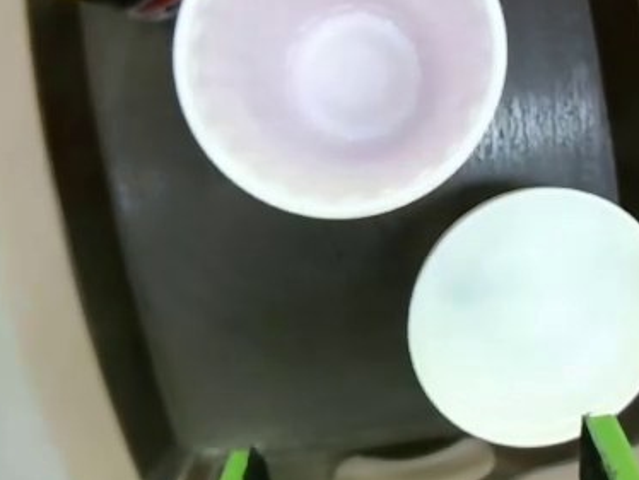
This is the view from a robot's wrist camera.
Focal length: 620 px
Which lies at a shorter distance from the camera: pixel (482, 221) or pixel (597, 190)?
That would be pixel (482, 221).
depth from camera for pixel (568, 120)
Maybe 0.272 meters.
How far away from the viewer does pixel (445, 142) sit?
0.191 meters from the camera.
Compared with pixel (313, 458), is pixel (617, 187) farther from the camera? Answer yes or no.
No.
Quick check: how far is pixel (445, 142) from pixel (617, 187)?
It comes to 0.135 meters.
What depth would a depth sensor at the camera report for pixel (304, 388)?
It's roughly 0.311 meters from the lens.
